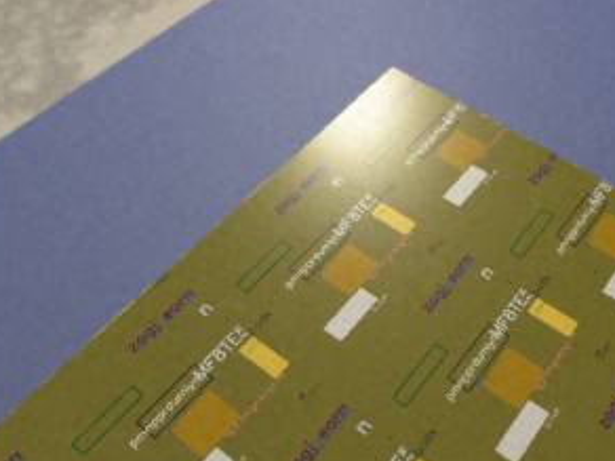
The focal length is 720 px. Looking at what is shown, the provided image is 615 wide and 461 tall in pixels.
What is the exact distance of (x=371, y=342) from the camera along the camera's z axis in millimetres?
187

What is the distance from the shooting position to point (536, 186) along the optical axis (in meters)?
0.208

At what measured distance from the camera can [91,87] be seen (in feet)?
1.039

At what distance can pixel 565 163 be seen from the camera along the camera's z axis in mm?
212

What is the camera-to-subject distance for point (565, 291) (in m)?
0.187

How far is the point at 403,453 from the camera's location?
6.68 inches

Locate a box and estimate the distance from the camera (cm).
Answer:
[335,441], 17.4 cm

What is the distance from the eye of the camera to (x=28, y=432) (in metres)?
0.187

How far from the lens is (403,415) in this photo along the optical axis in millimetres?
175
